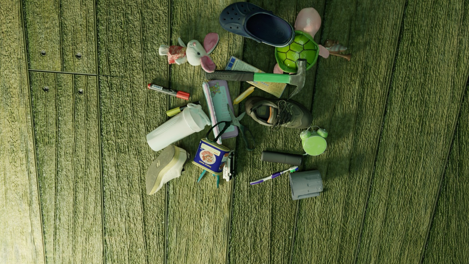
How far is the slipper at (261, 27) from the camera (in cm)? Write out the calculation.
Edges: (222, 11), (294, 37)
Actual size parallel to the image plane ≈ 23.7 cm
Size in pixels = sqrt((294 - 222)^2 + (37 - 11)^2) = 77 px
Focal length ≈ 340 px
Distance from the camera = focal length * actual size / size in pixels = 340 * 23.7 / 77 = 104.6 cm
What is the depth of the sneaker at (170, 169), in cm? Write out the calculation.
Edges: (185, 150), (147, 193)
Actual size parallel to the image plane ≈ 21.1 cm
Size in pixels = sqrt((185 - 147)^2 + (193 - 150)^2) = 57 px
Distance from the camera = focal length * actual size / size in pixels = 340 * 21.1 / 57 = 125.9 cm
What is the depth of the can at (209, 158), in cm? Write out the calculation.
Edges: (197, 149), (226, 161)
Actual size parallel to the image plane ≈ 11.1 cm
Size in pixels = sqrt((226 - 197)^2 + (161 - 149)^2) = 31 px
Distance from the camera = focal length * actual size / size in pixels = 340 * 11.1 / 31 = 121.7 cm
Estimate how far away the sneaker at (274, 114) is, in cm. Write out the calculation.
Edges: (245, 110), (312, 117)
Actual size parallel to the image plane ≈ 22.2 cm
Size in pixels = sqrt((312 - 245)^2 + (117 - 110)^2) = 67 px
Distance from the camera = focal length * actual size / size in pixels = 340 * 22.2 / 67 = 112.7 cm
